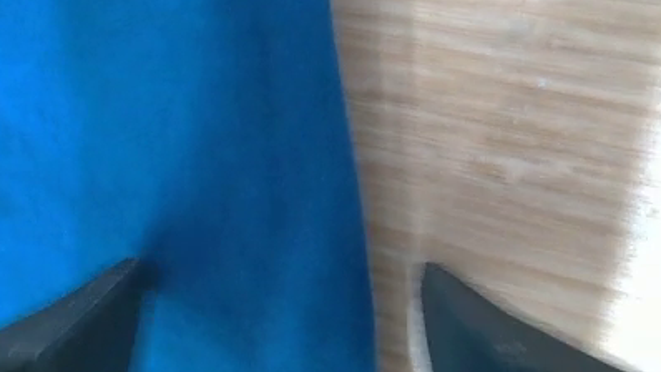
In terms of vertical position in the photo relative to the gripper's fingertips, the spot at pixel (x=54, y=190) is further up.
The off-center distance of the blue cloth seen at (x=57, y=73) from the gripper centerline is 5 cm left.
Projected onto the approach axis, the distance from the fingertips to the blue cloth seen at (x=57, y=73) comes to 3 cm.
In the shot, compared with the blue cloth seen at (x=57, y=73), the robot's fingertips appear lower.
